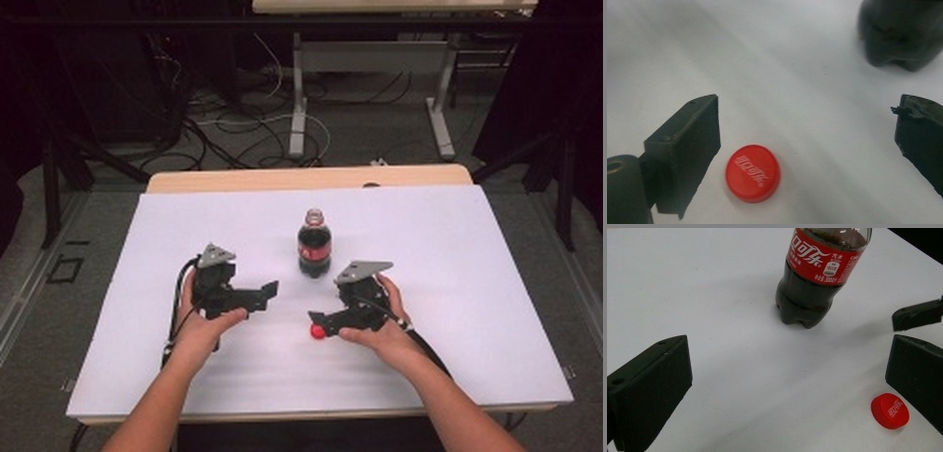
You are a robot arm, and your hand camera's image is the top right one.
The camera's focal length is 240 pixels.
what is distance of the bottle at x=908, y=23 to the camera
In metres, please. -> about 0.130 metres
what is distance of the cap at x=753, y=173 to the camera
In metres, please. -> about 0.127 metres
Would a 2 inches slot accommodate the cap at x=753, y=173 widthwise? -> yes
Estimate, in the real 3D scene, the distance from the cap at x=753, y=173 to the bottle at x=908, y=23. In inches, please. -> about 4.7 inches
